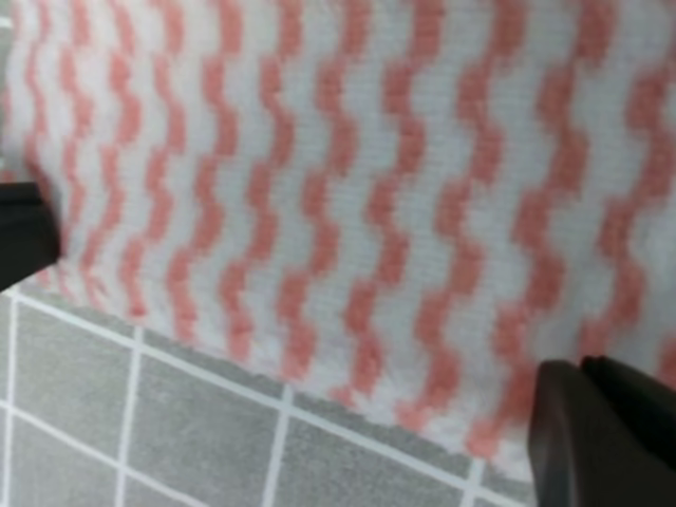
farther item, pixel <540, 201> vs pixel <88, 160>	pixel <88, 160>
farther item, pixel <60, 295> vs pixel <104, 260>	pixel <60, 295>
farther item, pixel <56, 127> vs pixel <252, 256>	pixel <56, 127>
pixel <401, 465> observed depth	5.8 in
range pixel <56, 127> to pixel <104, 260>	1.5 in
